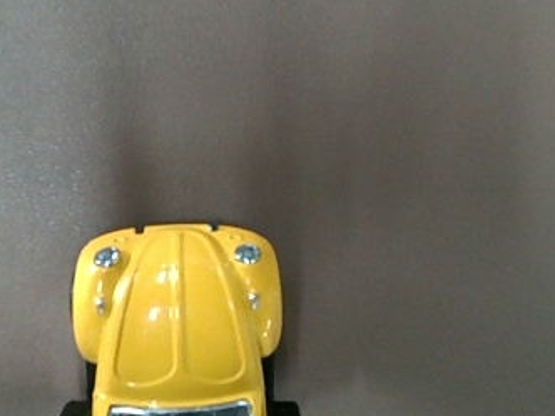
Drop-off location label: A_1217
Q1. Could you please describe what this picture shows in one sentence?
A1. A shiny yellow toy car with a rounded hood and silver headlights sits on a plain grey surface, partly cut off at the bottom of the picture.

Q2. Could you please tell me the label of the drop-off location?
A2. A_1217

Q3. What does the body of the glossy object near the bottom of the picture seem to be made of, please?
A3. It seems to be made of painted metal or hard plastic.

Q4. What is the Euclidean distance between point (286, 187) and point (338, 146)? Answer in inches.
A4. Looks like 0.7 in.

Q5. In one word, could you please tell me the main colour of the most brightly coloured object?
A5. Yellow

